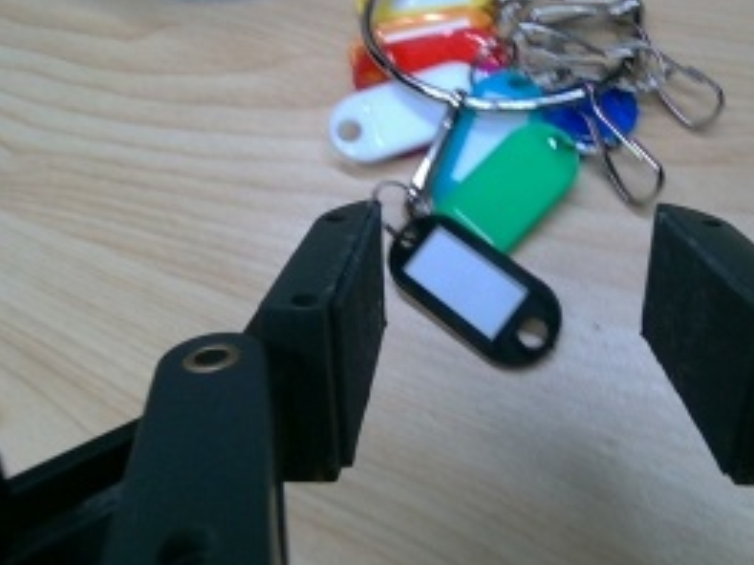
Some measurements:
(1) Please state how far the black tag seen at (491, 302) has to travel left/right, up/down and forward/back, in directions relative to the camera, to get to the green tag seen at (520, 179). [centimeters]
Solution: Right by 0.8 cm; up by 3.0 cm; forward by 1.5 cm.
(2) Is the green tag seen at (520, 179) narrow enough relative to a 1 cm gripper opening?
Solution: Nope.
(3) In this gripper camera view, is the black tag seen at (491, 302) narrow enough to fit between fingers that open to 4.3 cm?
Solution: Yep.
